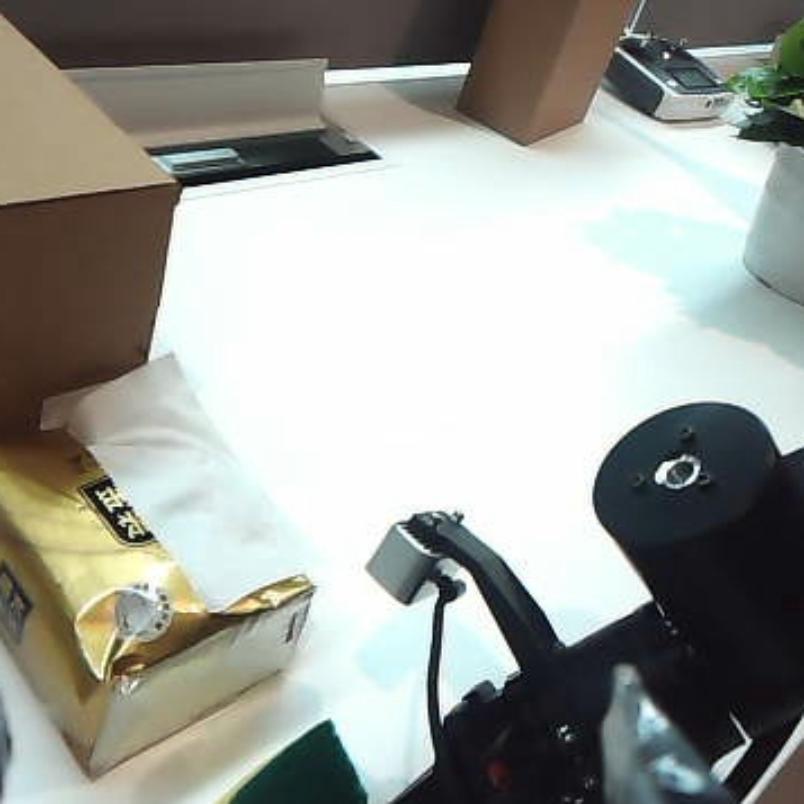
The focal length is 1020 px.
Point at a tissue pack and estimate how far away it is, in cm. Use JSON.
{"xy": [106, 627], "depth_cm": 38.5}
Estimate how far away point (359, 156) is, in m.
0.949
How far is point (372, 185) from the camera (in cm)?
90.6
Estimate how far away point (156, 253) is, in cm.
45.2
